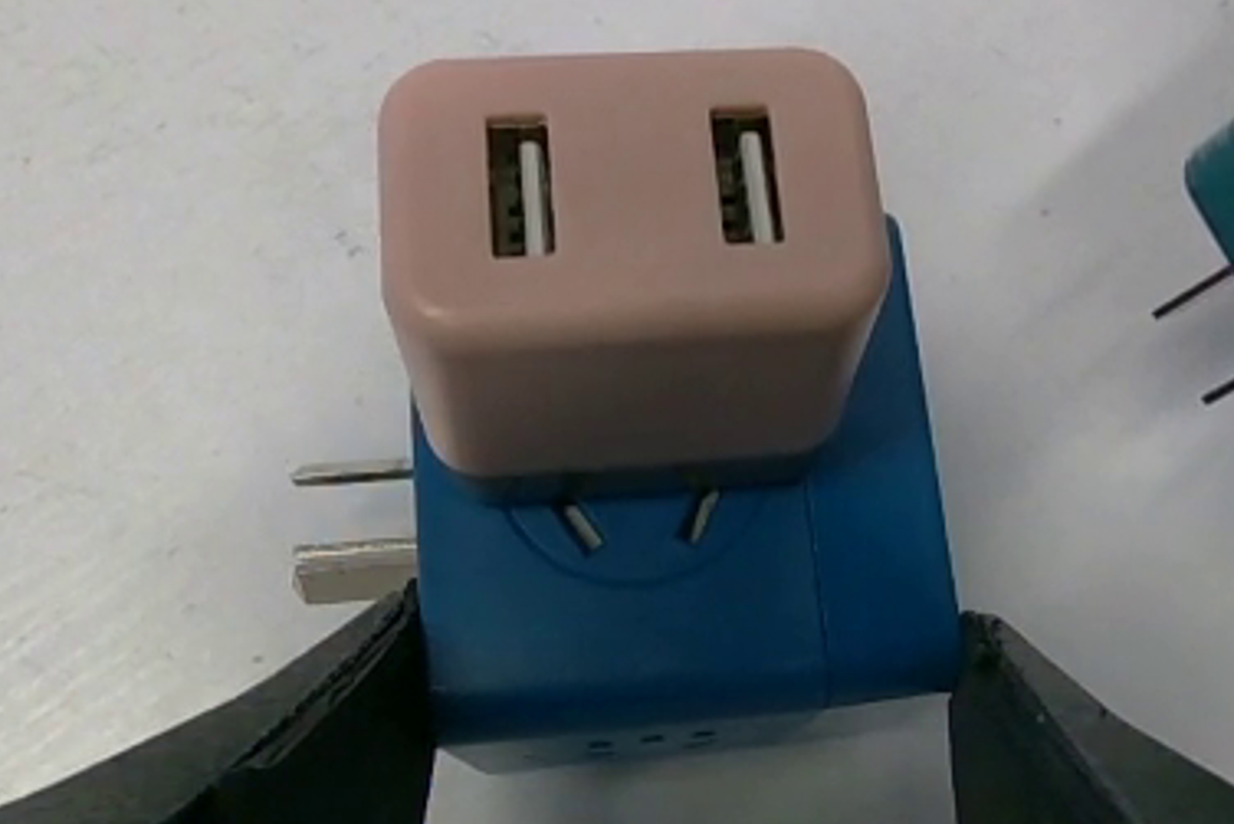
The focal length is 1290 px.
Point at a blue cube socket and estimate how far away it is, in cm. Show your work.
Location: (700, 618)
Opposite edges: (421, 546), (934, 466)
Size in the image = √((934 - 421)² + (546 - 466)²) = 519 px
Real size ≈ 5.7 cm
Depth = focal length × real size / size in the image = 1290 × 5.7 / 519 = 14.2 cm
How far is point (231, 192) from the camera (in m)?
0.207
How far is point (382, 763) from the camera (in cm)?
12.1
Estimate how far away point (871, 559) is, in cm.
14.1
